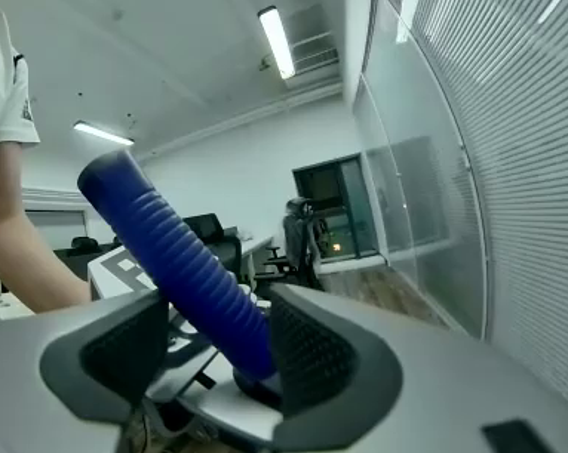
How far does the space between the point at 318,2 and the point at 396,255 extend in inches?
150.84

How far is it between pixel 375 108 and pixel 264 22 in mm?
1608

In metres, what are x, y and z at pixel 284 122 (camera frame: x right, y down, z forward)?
(0.076, -2.008, 4.104)

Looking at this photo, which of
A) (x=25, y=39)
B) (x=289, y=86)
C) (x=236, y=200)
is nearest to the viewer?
(x=25, y=39)

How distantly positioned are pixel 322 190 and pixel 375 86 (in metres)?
2.377

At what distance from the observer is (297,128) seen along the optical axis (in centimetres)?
410.1

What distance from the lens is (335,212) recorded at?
4475 millimetres

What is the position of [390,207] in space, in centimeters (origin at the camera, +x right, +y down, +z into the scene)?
(149.9, -21.5, 318.3)

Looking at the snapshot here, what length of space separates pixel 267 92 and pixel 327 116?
1263 millimetres

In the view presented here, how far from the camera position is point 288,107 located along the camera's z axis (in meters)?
3.922

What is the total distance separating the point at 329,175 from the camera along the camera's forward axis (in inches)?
171.22

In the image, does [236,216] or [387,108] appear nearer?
[387,108]

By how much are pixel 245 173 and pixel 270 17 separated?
2.954m

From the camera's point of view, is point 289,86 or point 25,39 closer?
point 25,39

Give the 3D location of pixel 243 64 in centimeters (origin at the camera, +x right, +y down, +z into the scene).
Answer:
(-55.3, -281.2, 322.0)

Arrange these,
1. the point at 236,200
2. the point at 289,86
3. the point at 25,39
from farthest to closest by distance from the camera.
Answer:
the point at 236,200
the point at 289,86
the point at 25,39

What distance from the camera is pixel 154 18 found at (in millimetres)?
1712

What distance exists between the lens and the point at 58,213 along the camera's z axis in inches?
124.24

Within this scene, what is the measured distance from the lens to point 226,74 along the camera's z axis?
333.2 cm

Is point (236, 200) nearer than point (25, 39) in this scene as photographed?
No

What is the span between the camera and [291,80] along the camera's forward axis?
3.494m

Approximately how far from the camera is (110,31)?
5.018 ft

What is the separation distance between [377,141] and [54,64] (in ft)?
15.619
